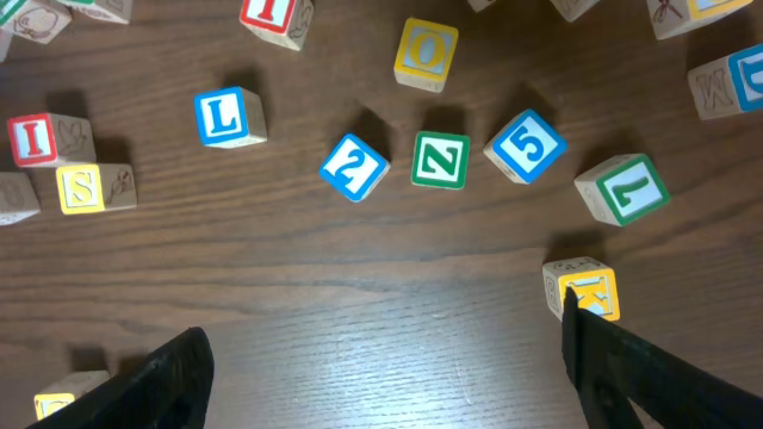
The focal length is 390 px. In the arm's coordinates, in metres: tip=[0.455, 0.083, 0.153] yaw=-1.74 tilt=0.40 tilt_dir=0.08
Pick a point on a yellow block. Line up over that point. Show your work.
Yellow block: pixel (80, 192)
Where the gripper would land: (404, 256)
Error right in the picture ≈ -0.203 m
Error up in the picture ≈ 0.041 m
Picture right, in the arm's axes = (cos(yaw), sin(yaw)) = (cos(-1.74), sin(-1.74)) = (-0.168, -0.986)
Picture up, in the arm's axes = (-sin(yaw), cos(yaw)) = (0.986, -0.168)
Move = error right * picture right + error up * picture up = -0.203 * (-0.168, -0.986) + 0.041 * (0.986, -0.168) = (0.075, 0.193) m
Target = tip + move = (0.455, 0.083) + (0.075, 0.193) = (0.530, 0.276) m
Length of the move = sqrt(0.075^2 + 0.193^2) = 0.207 m
Lined up to begin with (within 0.02 m)? 0.207 >= 0.02, so no
